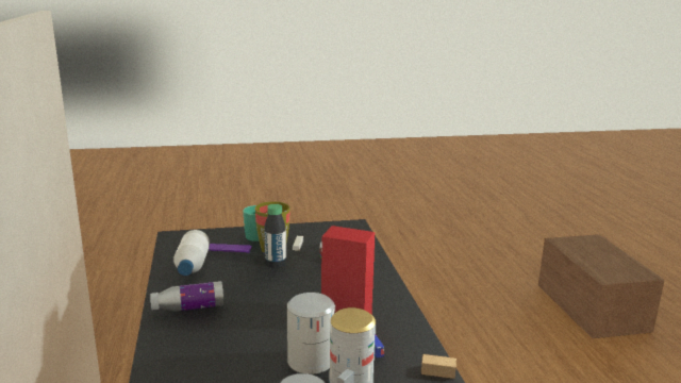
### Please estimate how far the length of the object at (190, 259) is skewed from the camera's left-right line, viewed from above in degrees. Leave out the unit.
87

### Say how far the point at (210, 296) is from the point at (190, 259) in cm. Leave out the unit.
14

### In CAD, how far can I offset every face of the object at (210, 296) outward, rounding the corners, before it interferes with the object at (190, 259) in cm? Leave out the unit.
8

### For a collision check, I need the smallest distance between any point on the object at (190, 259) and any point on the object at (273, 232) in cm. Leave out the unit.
12

